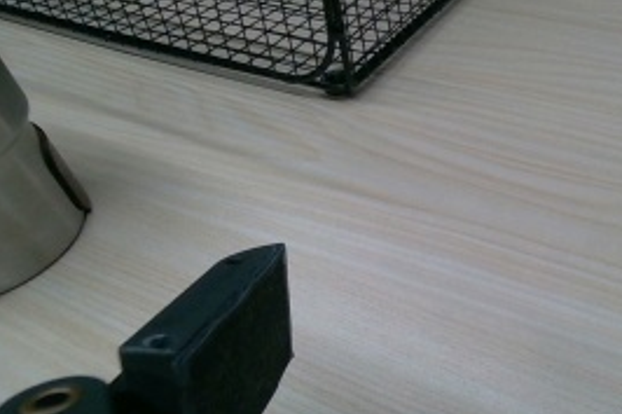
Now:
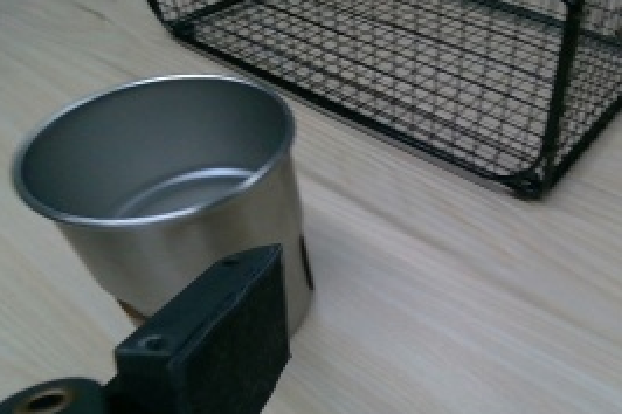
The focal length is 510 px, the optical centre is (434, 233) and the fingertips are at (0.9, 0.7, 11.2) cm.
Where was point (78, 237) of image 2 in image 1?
out of view
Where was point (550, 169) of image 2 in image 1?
[352, 64]
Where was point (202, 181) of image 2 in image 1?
out of view
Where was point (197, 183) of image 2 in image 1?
out of view
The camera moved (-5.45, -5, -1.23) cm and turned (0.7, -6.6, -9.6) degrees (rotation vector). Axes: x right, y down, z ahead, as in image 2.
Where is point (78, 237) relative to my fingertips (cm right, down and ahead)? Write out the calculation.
In image 1: out of view, so can't triangulate
Depth by eye ≈ 13.4 cm
Right of the camera = (x - centre x) × depth / focal length = (78 - 434) × 13.4 / 510 = -9.4 cm
Down from the camera = (y - centre y) × depth / focal length = (237 - 233) × 13.4 / 510 = 0.1 cm
From the fingertips = (right, down, depth) - fingertips = (-9.4, 0.1, 13.4) - (0.9, 0.7, 11.2) = (-10.3, -0.6, 2.2) cm
Would the fingertips close on that exact spot? no
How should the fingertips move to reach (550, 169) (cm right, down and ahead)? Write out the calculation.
In image 1: (352, 64)
Lens distortion: small
Without the rotation = (352, 64) rotated by (-0.7, 6.6, 9.6) degrees = (440, 66)
Shift in x = 440 - 550 = -110 px
Pixels from centre = 440 - 434 = 6 px
Depth = (focal length × move right - pixels from centre × move ahead) / shift = (510 × (-5.45) - 6 × (-1.23)) / (-110) = (-2779.5 - (-7.38)) / (-110) = -2772.12 / (-110) = 25.2 cm
Right of the camera = (x - centre x) × depth / focal length = (550 - 434) × 25.2 / 510 = 5.7 cm
Down from the camera = (y - centre y) × depth / focal length = (169 - 233) × 25.2 / 510 = -3.2 cm
From the fingertips = (right, down, depth) - fingertips = (5.7, -3.2, 25.2) - (0.9, 0.7, 11.2) = (4.8, -3.9, 14.0) cm
Would the fingertips close on that exact spot? no
